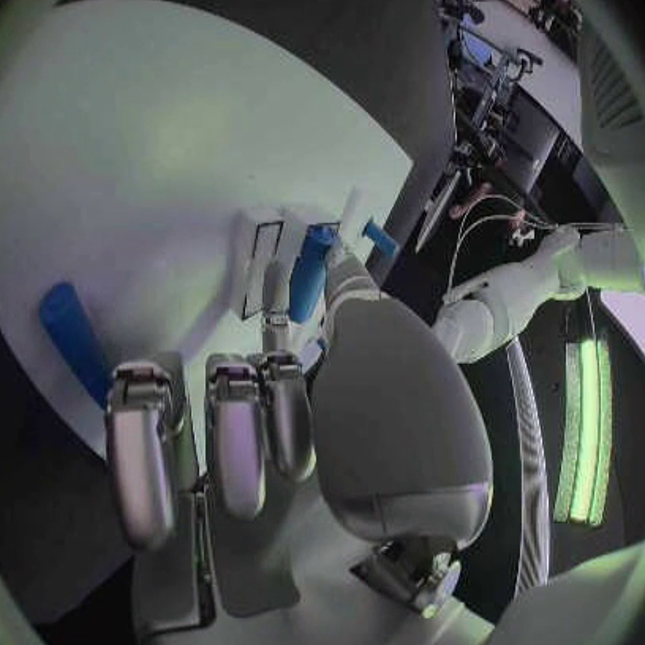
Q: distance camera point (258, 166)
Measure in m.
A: Approximately 0.091m.
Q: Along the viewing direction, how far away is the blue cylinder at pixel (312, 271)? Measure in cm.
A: About 13.6cm from the camera.
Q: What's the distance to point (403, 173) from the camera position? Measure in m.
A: It's about 0.256m away.
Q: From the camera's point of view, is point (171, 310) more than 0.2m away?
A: No
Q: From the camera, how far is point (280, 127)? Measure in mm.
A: Maybe 87mm.
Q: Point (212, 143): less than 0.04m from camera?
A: No
